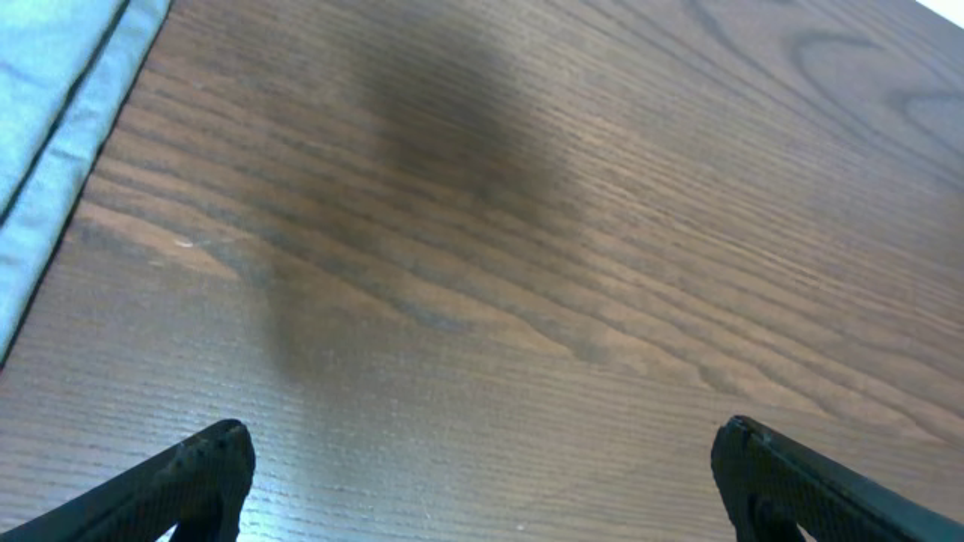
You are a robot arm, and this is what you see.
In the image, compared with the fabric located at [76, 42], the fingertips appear lower.
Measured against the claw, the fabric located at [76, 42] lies left.
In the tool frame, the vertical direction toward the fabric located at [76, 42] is up.
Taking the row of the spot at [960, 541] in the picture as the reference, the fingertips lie above it.
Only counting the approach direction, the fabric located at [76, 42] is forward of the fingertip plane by 0.138 meters.
